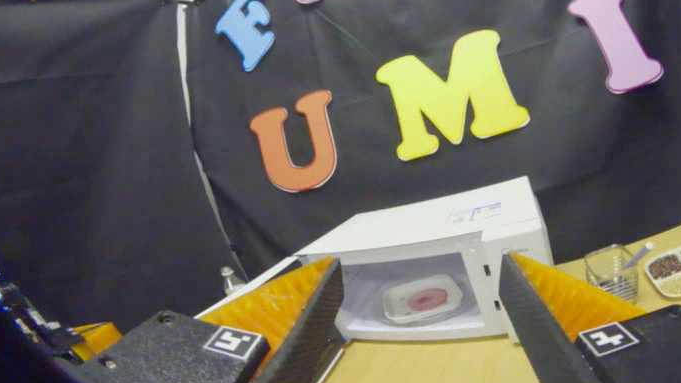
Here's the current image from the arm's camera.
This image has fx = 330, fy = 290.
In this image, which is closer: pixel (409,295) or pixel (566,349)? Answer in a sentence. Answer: Pixel (566,349) is nearer.
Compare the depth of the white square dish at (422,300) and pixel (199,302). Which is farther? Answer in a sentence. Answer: Pixel (199,302) is further.
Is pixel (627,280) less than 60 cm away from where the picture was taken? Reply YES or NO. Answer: YES
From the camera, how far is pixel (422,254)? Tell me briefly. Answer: Maybe 44.9 cm.
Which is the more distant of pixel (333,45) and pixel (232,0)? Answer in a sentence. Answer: That would be pixel (232,0).
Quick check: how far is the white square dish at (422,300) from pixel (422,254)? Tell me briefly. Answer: roughly 19.6 cm
